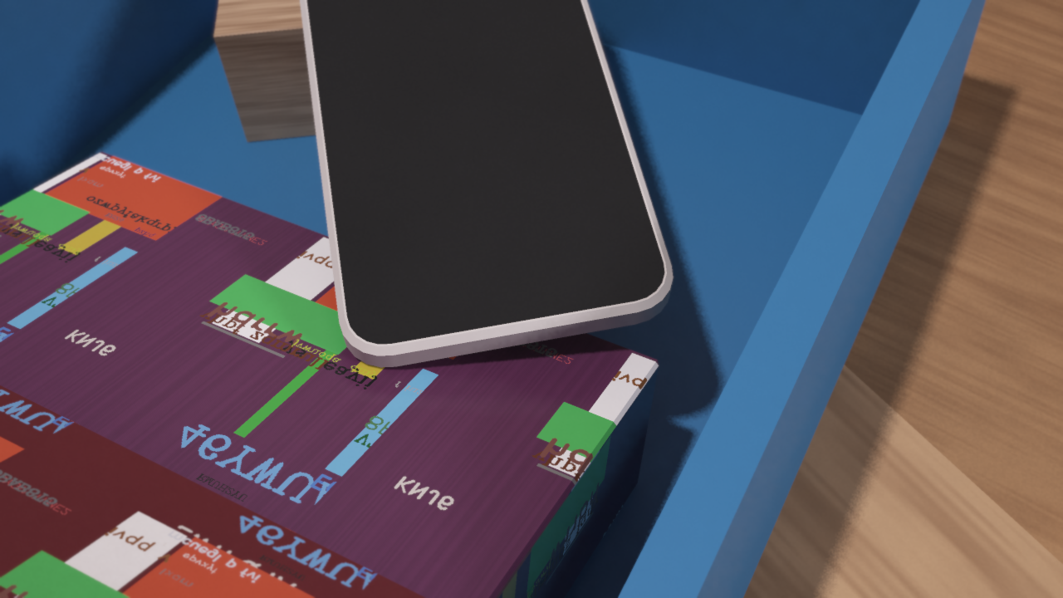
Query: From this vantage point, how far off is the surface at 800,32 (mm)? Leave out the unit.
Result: 352
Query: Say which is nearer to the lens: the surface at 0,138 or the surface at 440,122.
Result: surface at 440,122
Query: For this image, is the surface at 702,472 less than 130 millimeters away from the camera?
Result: No.
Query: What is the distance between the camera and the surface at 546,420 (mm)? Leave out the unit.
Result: 238
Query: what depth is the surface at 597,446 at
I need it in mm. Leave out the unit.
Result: 233
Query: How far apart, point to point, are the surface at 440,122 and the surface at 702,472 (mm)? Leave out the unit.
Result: 119
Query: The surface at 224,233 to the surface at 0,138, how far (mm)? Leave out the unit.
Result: 104
